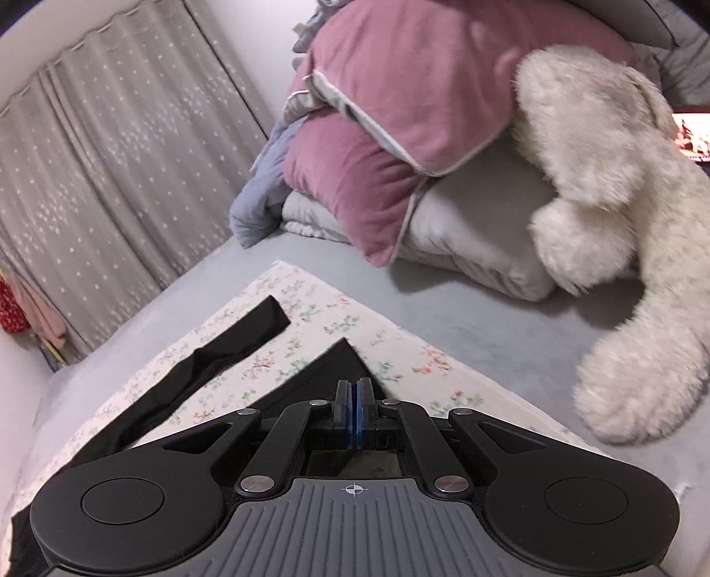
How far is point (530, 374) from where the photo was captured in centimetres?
21.6

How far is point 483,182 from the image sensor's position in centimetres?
26.2

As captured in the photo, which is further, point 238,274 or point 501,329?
point 238,274

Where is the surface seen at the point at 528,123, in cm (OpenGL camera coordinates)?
(12.7, 13.9, -19.8)

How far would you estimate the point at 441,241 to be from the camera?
0.931 feet

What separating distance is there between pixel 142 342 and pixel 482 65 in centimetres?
98.9

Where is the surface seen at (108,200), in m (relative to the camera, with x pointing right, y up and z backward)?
(-1.677, 0.718, -1.666)

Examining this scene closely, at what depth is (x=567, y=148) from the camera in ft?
0.506

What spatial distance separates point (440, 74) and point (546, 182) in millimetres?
117

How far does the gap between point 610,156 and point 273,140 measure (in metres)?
1.263

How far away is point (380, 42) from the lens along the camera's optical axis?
0.680ft

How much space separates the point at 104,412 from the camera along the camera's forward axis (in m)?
0.558

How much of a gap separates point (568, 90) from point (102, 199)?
2.461 m

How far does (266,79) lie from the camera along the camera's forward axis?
1.726m

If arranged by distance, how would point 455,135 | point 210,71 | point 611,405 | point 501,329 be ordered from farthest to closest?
point 210,71
point 501,329
point 455,135
point 611,405

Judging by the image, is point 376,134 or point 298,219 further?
point 298,219

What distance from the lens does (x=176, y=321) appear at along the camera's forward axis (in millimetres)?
787

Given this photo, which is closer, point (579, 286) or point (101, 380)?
point (579, 286)

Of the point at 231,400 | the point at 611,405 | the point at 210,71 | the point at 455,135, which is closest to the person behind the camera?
the point at 611,405

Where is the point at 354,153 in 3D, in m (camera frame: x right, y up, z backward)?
(-0.005, 0.168, -0.335)

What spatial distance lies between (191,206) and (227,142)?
0.509 meters

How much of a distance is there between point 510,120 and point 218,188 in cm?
223.0

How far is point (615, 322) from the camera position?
0.201 metres
